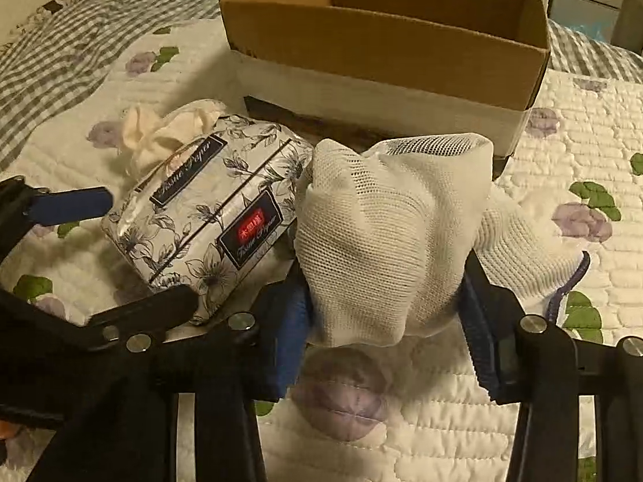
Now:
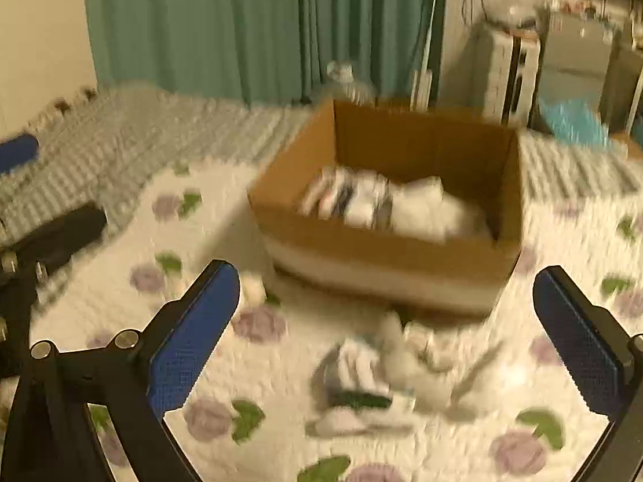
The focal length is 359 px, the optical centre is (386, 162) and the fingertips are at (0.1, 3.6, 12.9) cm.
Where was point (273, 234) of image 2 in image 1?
[247, 51]
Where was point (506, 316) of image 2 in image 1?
[524, 177]
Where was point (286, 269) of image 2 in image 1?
[260, 101]
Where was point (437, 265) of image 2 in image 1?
[445, 76]
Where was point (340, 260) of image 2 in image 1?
[326, 76]
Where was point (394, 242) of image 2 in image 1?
[394, 31]
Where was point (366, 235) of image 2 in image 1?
[358, 24]
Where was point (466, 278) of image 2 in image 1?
[479, 100]
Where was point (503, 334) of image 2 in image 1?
[522, 193]
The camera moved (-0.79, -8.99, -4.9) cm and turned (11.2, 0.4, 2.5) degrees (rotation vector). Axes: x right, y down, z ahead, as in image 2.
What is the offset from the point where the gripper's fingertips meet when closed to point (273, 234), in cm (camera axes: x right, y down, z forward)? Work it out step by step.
Match in image 1: (247, 51)
Lens distortion: too large to triangulate
Depth ≈ 28.6 cm
Right of the camera ≈ -9.5 cm
Down from the camera ≈ 6.0 cm
From the fingertips = (right, down, depth) − fingertips = (-9.5, 6.0, 28.6) − (0.1, 3.6, 12.9) = (-9.6, 2.4, 15.7) cm
Between the fingers? no
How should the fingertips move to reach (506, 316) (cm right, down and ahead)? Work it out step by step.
Match in image 1: (524, 177)
Lens distortion: too large to triangulate
Depth ≈ 30.9 cm
Right of the camera ≈ 11.5 cm
Down from the camera ≈ 14.8 cm
From the fingertips = (right, down, depth) − fingertips = (11.5, 14.8, 30.9) − (0.1, 3.6, 12.9) = (11.4, 11.2, 18.0) cm
Between the fingers? no
